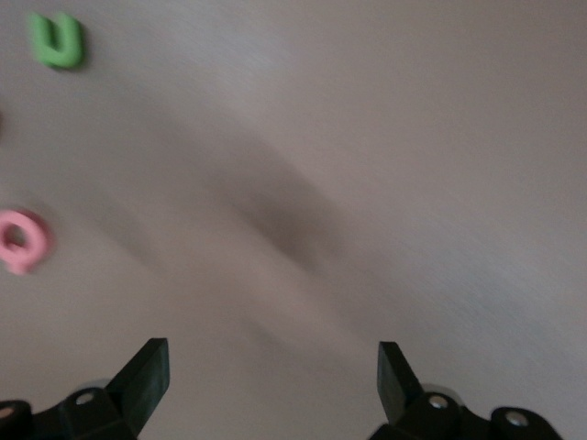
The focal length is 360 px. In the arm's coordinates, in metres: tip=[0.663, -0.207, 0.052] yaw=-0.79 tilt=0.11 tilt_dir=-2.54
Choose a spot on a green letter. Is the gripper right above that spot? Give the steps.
Green letter: pixel (57, 40)
Spot straight below the gripper: (281, 305)
Gap right in the image ≈ -0.117 m
Gap up in the image ≈ 0.155 m
Image right, in the arm's axes = (cos(yaw), sin(yaw)) = (cos(-0.79), sin(-0.79)) = (0.704, -0.710)
Image up, in the arm's axes = (-sin(yaw), cos(yaw)) = (0.710, 0.704)
Move = gap right · image right + gap up · image up = -0.117 · (0.704, -0.710) + 0.155 · (0.710, 0.704) = (0.028, 0.192) m
New position = tip + move = (0.663, -0.207) + (0.028, 0.192) = (0.691, -0.015) m
Distance to move = √(0.028² + 0.192²) = 0.194 m
Lined up (within 0.02 m)? 0.194 ≥ 0.02, so no
